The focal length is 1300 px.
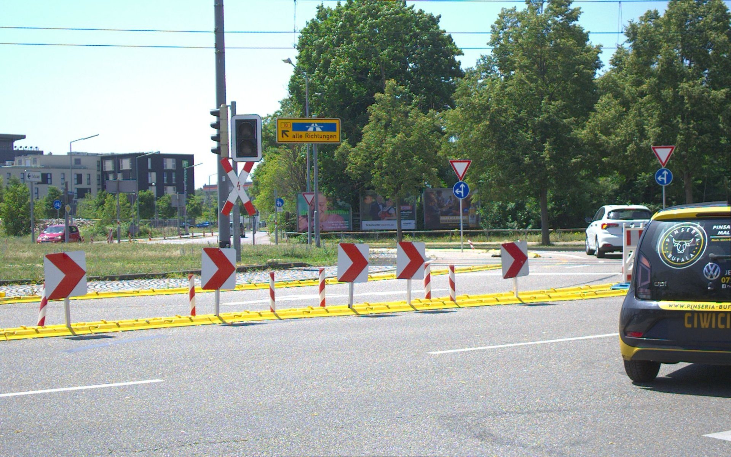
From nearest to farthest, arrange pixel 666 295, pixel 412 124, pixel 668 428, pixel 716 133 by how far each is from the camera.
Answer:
pixel 668 428 → pixel 666 295 → pixel 716 133 → pixel 412 124

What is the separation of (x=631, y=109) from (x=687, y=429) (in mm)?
50294

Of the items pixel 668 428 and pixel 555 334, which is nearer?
pixel 668 428

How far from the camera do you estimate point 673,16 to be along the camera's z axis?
5878cm

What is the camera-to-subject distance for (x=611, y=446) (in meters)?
8.19

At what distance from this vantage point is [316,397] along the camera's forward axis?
33.8ft

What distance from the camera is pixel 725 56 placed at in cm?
5655

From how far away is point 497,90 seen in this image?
203ft

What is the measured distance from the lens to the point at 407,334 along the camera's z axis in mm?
14694

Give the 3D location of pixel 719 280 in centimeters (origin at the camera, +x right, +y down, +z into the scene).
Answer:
(256, 40, 937)

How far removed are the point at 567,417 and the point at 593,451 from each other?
45.1 inches

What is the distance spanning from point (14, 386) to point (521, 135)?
52.1 meters

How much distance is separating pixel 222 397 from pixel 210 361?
2.09 m

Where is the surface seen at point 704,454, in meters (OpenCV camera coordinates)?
(2.07, 1.39, 7.91)

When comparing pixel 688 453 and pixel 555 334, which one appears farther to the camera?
pixel 555 334

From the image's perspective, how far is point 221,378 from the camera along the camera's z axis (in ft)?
36.4

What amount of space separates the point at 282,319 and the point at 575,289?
7.53 m

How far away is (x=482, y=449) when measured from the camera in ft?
26.7

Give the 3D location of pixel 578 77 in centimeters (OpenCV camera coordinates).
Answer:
(1060, -714, 6418)

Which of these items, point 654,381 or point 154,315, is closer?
point 654,381

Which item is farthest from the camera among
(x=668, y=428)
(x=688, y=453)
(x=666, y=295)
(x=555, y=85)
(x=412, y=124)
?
(x=412, y=124)

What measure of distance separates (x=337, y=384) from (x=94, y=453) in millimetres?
3093

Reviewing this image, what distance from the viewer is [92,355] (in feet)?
42.1
